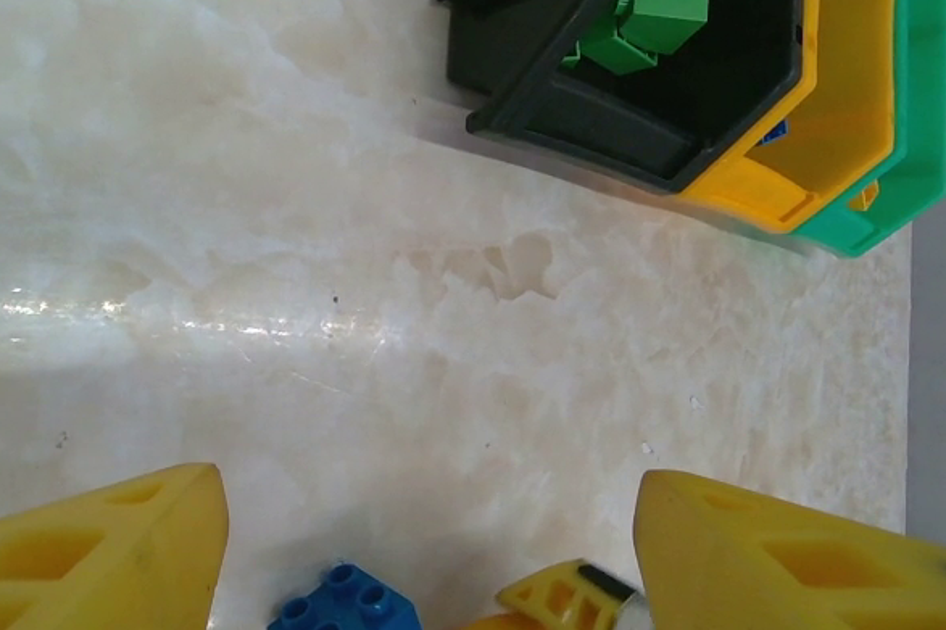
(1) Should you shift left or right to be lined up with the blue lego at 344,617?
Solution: Left.
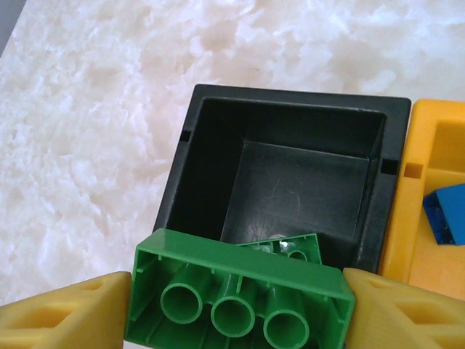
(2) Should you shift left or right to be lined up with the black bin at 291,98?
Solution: Right.
